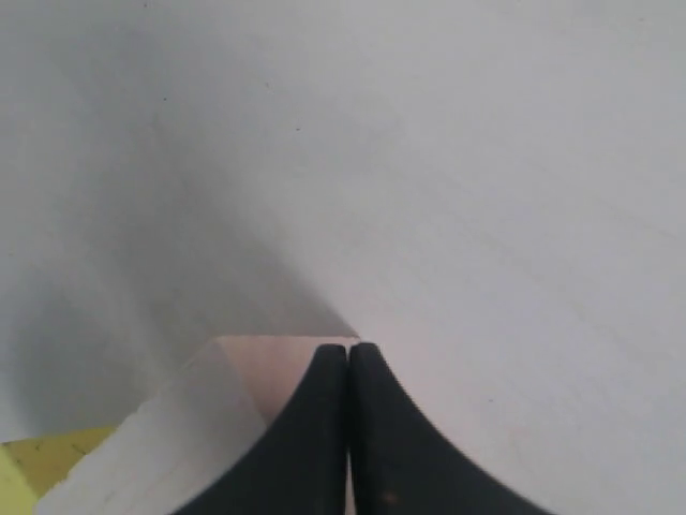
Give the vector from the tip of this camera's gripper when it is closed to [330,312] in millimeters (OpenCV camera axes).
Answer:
(-6, -4, 85)

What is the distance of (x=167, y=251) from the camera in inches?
10.00

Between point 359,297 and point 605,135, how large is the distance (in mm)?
99

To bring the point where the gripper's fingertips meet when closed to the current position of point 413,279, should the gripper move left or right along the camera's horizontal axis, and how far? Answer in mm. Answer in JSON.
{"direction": "right", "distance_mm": 24}

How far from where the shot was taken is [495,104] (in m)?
0.187

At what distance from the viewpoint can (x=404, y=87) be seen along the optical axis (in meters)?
0.207

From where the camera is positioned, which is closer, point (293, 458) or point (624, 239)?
point (293, 458)

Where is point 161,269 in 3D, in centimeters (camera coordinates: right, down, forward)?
(-8.6, 1.6, 25.4)

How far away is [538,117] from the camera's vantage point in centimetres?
17.9

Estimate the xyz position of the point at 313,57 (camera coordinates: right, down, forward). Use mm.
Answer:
(-12, -78, 231)

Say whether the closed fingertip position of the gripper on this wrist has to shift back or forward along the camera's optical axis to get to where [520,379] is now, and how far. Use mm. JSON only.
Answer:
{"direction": "forward", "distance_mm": 48}

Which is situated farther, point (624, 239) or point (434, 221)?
point (434, 221)

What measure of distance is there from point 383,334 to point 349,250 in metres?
0.035

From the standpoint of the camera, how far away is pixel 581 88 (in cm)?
17.4

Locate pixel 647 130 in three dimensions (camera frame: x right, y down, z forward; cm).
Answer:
(9.4, -3.3, 16.3)

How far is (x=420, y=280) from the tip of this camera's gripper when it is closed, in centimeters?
7.7

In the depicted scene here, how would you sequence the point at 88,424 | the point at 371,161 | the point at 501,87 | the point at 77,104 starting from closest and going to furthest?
the point at 501,87 < the point at 371,161 < the point at 88,424 < the point at 77,104

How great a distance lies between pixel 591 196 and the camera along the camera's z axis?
0.167m

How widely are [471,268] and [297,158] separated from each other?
8.9cm

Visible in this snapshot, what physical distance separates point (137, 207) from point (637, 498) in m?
0.238

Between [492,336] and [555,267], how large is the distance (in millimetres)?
30

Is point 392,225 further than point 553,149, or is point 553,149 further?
point 392,225

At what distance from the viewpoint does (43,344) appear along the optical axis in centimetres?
28.7

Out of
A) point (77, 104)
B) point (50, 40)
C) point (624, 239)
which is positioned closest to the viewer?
point (624, 239)

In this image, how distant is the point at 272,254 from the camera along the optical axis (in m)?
0.223

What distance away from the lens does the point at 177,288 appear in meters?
0.247

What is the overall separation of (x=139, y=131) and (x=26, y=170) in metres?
0.097
